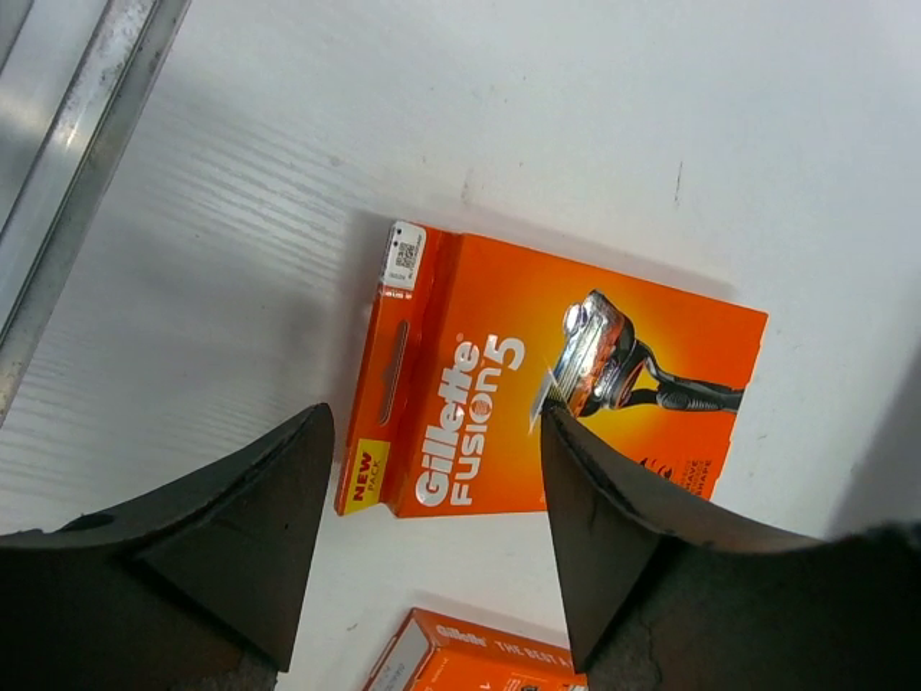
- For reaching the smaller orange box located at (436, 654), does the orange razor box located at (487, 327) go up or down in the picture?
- Down.
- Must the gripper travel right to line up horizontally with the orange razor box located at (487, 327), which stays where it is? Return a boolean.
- True
